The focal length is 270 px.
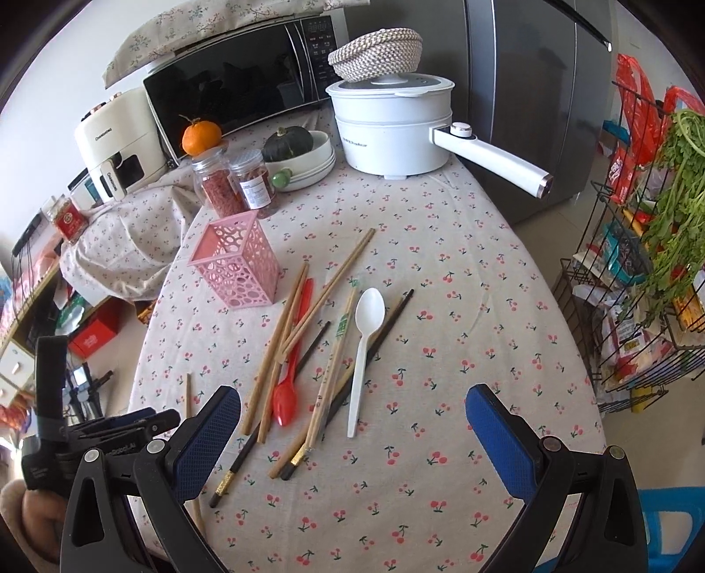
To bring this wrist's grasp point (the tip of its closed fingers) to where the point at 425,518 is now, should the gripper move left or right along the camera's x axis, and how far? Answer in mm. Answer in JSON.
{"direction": "right", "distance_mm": 59}

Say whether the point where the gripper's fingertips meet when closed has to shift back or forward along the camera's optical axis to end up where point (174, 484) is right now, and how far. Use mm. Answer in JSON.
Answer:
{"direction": "back", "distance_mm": 76}

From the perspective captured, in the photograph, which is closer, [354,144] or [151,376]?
[151,376]

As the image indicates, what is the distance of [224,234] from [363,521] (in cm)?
35.7

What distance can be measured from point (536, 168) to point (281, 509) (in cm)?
49.7

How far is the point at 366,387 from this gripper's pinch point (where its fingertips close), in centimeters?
13.7

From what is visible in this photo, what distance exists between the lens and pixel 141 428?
146 mm

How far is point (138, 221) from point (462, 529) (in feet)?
2.720

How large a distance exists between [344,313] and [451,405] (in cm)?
15.2

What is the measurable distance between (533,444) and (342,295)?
0.282m

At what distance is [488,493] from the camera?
176 millimetres

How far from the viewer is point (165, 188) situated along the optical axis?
0.499m

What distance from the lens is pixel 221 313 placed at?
0.344 m

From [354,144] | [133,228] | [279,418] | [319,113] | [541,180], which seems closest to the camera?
[279,418]

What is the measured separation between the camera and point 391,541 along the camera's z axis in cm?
16.7

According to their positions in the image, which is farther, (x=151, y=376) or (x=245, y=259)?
(x=151, y=376)

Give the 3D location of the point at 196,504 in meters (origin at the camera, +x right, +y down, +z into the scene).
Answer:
(-0.165, 0.204, 0.193)

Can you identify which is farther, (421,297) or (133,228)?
(133,228)

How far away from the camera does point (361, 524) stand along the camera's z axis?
0.180 metres

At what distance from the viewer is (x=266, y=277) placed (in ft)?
1.068

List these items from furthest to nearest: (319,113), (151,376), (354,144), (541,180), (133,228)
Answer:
1. (319,113)
2. (133,228)
3. (354,144)
4. (151,376)
5. (541,180)

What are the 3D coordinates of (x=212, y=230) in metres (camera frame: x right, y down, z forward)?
(-0.182, -0.102, 0.304)

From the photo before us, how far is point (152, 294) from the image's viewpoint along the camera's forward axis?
63.6cm

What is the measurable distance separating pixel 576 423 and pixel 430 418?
0.528 feet

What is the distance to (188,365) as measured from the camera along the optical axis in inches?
11.90

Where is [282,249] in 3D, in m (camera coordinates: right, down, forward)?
(-0.108, -0.091, 0.393)

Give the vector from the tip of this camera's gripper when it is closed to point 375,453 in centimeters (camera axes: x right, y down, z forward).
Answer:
(1.8, 9.3, 9.1)
